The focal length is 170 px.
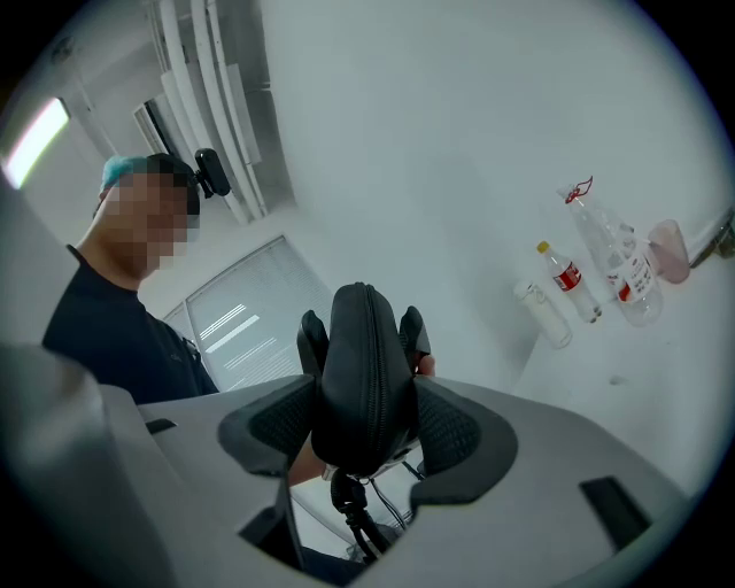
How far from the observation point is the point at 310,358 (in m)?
0.120

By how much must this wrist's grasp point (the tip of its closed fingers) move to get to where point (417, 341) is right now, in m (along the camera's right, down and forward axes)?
(0.048, -0.012, 0.027)

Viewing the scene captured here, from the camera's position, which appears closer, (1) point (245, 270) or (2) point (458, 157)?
(2) point (458, 157)

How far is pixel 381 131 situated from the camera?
0.470 meters

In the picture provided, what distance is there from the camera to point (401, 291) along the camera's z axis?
100.2 cm

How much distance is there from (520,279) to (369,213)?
699mm

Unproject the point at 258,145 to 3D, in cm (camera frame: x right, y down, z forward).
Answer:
(-107.7, -147.1, 126.9)

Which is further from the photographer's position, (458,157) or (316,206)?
(316,206)

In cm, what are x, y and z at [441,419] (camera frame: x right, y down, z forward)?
(3.9, 6.6, 7.3)

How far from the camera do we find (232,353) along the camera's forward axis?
1143 millimetres

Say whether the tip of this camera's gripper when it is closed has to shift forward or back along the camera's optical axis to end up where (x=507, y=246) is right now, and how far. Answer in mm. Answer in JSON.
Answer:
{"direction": "forward", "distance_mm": 288}

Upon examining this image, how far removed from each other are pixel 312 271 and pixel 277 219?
761 millimetres

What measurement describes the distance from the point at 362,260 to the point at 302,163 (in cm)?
83.7

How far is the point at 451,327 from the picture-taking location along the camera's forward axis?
0.799 meters

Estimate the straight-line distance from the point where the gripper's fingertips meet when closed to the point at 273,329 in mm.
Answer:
1379

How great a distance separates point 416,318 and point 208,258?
2113 millimetres

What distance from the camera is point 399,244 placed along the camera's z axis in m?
0.780

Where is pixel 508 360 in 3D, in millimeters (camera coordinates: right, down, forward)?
(596, 289, 579)

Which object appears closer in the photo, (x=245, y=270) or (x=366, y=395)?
(x=366, y=395)

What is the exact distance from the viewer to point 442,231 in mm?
550

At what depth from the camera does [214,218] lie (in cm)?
157.3

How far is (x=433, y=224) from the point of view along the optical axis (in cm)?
56.4

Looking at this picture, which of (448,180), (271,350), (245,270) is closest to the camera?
(448,180)

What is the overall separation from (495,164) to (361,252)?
901 millimetres

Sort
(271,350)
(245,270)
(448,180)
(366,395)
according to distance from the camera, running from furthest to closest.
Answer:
(245,270) → (271,350) → (448,180) → (366,395)

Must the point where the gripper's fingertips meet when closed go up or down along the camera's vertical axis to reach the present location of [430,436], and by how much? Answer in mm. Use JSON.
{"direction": "down", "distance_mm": 32}

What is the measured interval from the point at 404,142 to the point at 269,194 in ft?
6.289
